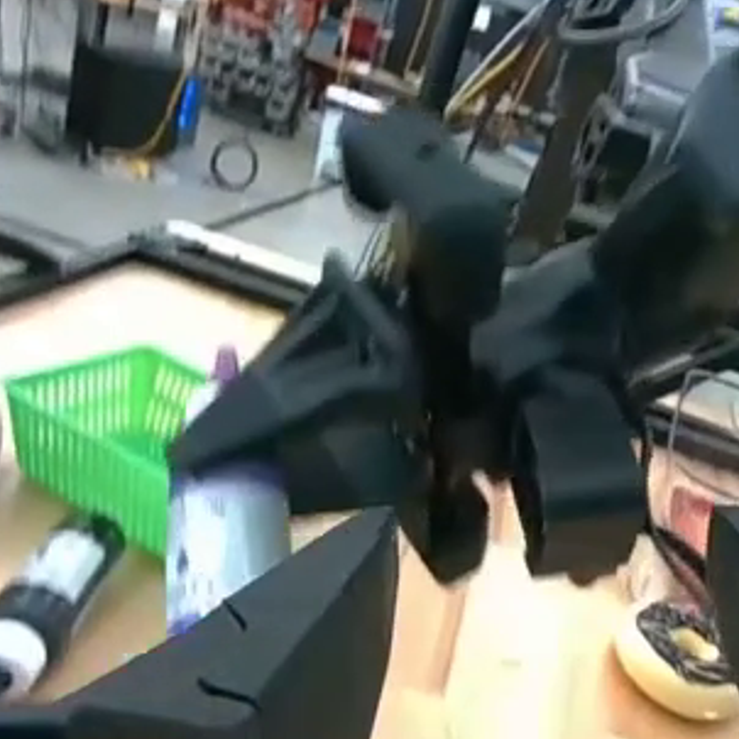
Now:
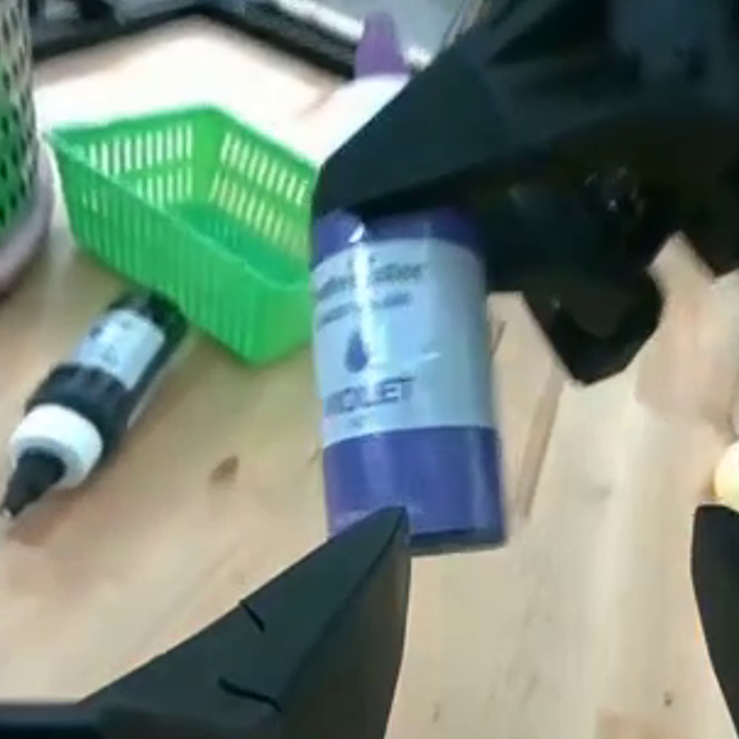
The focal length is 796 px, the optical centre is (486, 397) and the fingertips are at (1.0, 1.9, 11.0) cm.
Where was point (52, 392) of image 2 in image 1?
[1, 609]
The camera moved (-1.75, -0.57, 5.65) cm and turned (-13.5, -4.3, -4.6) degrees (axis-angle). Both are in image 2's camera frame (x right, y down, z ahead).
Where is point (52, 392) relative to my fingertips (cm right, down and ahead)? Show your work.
Same point in image 1: (1, 609)
Lens distortion: small
Without the rotation = (1, 609) rotated by (13.5, 4.3, 4.6) degrees = (84, 378)
Parallax in x = 84 - 52 = 32 px
Pixels from centre = 84 - 486 = -402 px
Depth = (focal length × move right - pixels from centre × move ahead) / parallax = (796 × (-1.75) - (-402) × 5.65) / 32 = (-1393 - (-2271.3)) / 32 = 878.3 / 32 = 27.4 cm
Right of the camera = (x - centre x) × depth / focal length = (52 - 486) × 27.4 / 796 = -14.9 cm
Down from the camera = (y - centre y) × depth / focal length = (392 - 397) × 27.4 / 796 = -0.2 cm
From the fingertips = (right, down, depth) - fingertips = (-14.9, -0.2, 27.4) - (1.0, 1.9, 11.0) = (-15.9, -2.1, 16.4) cm
Is that point where the fingertips would close? no
